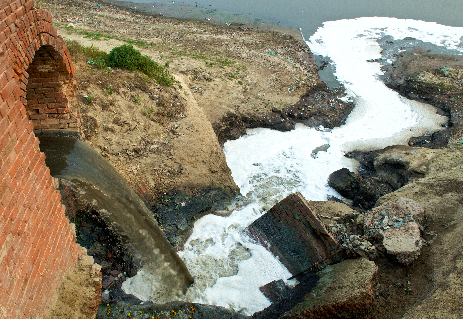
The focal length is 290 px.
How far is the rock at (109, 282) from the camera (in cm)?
427.3
